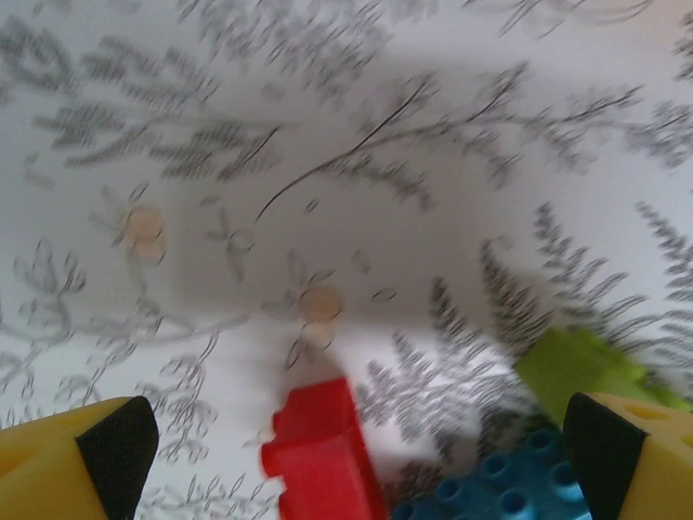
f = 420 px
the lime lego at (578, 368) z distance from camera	110mm
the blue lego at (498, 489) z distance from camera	122mm
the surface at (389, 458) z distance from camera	137mm
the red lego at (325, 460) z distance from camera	103mm
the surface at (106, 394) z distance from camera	134mm
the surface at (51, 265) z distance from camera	128mm
